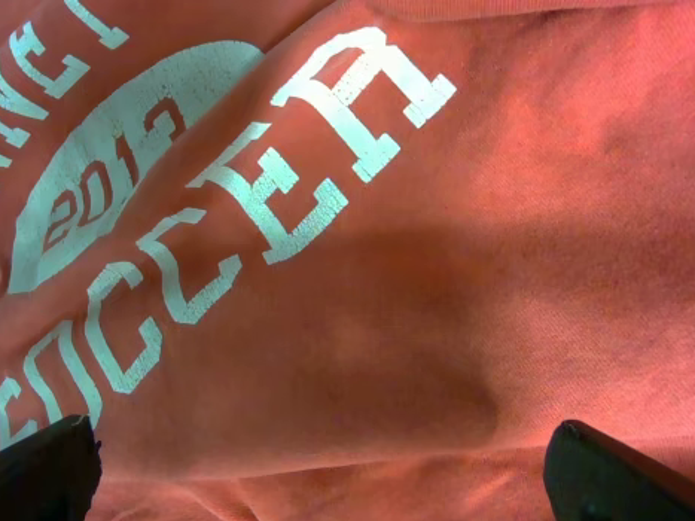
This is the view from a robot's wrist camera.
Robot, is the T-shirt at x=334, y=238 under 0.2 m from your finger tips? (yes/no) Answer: yes
